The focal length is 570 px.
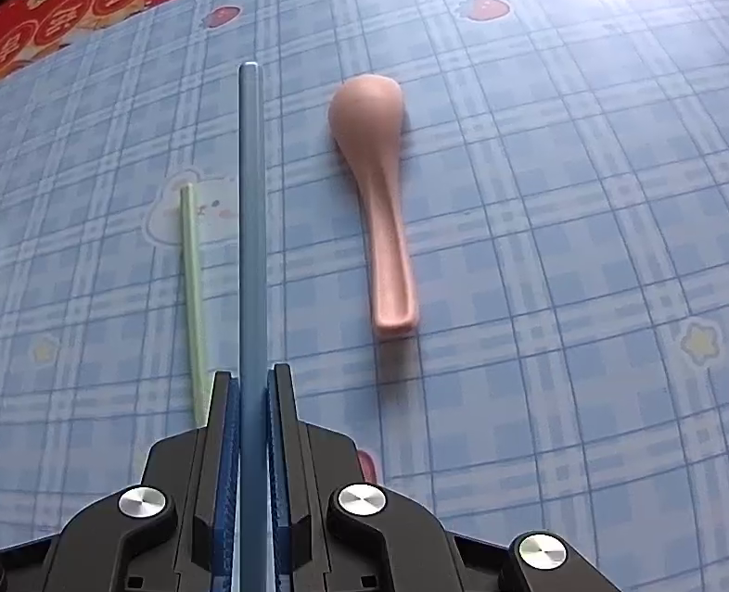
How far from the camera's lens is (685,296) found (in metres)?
0.187

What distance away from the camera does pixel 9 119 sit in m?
0.374

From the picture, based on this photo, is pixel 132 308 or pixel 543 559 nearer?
pixel 543 559

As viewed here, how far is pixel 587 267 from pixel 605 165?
0.049 metres

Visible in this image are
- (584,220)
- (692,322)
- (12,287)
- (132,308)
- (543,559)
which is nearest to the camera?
(543,559)

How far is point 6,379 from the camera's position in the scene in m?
0.248

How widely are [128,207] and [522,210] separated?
0.197 meters

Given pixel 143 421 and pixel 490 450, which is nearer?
pixel 490 450

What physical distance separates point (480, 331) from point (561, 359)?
0.031 m

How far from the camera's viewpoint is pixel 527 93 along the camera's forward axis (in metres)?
0.249

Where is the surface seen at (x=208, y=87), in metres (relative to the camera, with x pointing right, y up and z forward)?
(-0.089, 0.123, 0.313)

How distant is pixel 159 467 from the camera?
8.6 centimetres

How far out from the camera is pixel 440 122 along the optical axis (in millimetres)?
254

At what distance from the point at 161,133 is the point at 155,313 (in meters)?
0.120

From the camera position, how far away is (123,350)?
0.780 feet

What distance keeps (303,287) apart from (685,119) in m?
0.186

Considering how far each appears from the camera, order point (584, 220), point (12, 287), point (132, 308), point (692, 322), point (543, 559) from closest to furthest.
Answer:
point (543, 559) → point (692, 322) → point (584, 220) → point (132, 308) → point (12, 287)

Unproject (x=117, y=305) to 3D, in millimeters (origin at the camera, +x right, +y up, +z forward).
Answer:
(-115, -5, 251)

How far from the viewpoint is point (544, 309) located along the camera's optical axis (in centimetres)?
20.0

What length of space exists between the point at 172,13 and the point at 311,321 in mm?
294

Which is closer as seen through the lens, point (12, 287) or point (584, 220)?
point (584, 220)

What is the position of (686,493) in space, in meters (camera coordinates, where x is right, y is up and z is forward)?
(0.107, -0.064, 0.157)

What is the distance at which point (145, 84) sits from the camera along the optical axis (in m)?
0.335
